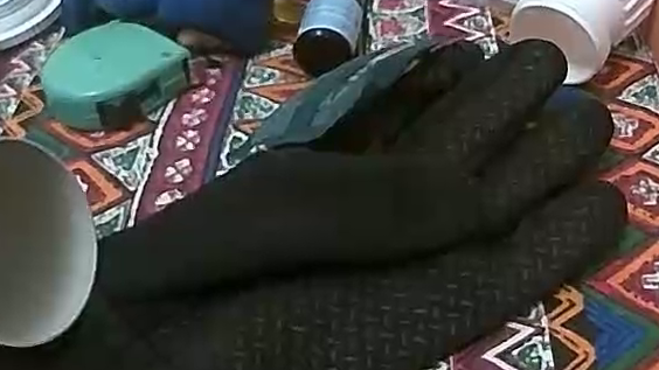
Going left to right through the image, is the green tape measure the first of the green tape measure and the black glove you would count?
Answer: yes
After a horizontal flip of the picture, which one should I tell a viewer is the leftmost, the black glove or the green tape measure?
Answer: the black glove
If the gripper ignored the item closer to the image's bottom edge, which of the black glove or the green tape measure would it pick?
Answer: the green tape measure
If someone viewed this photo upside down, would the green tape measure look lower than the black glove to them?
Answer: yes
